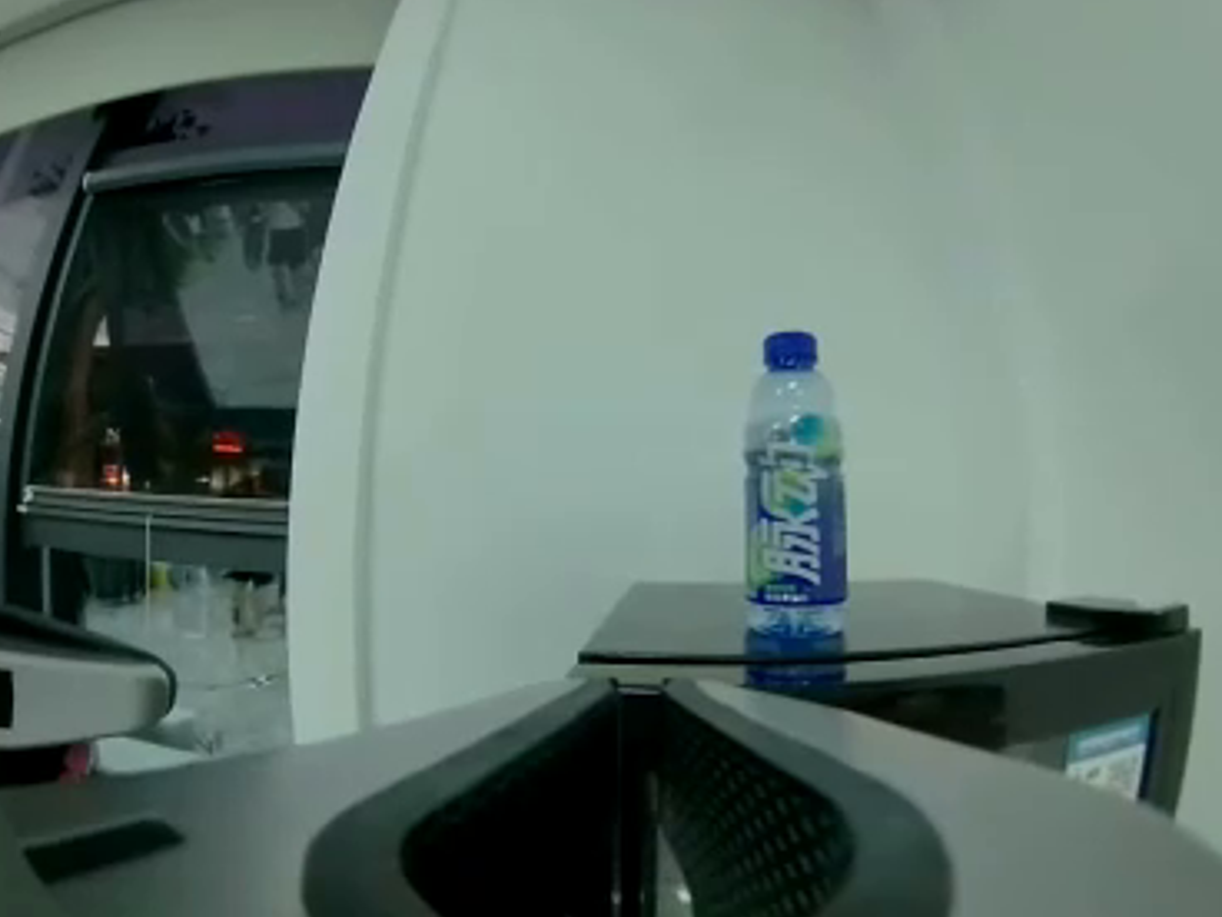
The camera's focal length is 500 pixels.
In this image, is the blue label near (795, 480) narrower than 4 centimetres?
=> No
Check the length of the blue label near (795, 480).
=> It measures roughly 11.9 centimetres.
